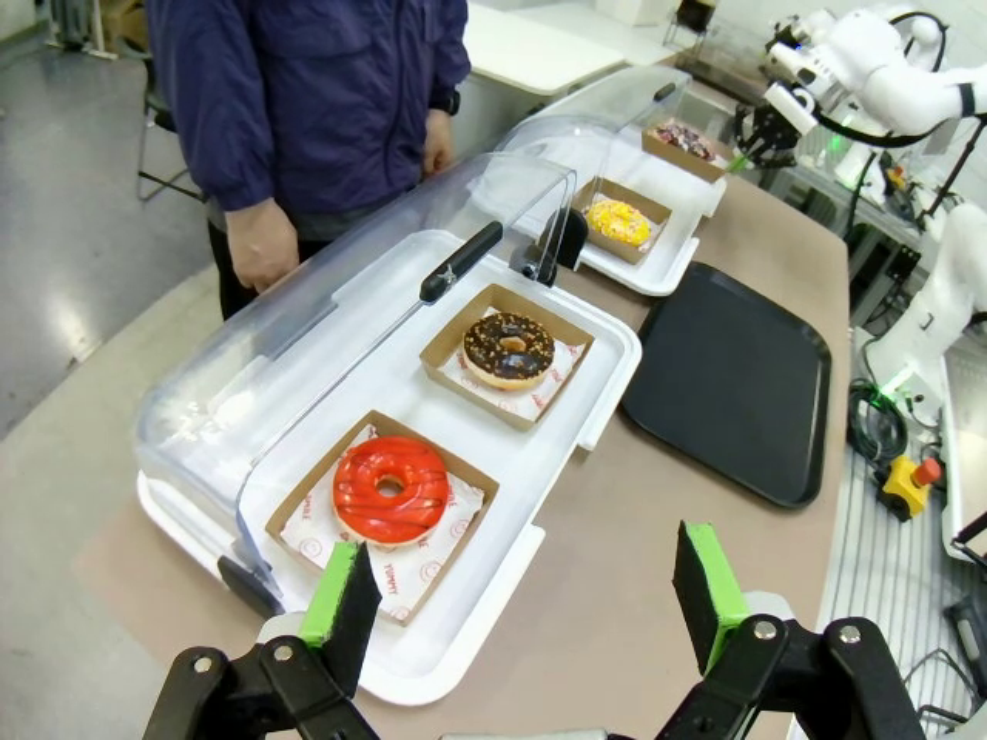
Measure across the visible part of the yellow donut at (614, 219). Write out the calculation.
Actual size ≈ 9.1 cm
Edge pixels: (588, 210), (650, 231)
Apparent size = √((650 − 588)² + (231 − 210)²) = 65 px
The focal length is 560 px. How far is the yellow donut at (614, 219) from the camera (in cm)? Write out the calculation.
Distance from the camera = focal length × actual size / apparent size = 560 × 9.1 / 65 = 78.4 cm
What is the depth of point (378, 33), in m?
0.508
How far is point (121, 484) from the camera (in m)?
1.214
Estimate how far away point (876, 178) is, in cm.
178.7
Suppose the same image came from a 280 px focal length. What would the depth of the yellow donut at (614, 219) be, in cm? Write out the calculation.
Distance from the camera = focal length × actual size / apparent size = 280 × 9.1 / 65 = 39.2 cm
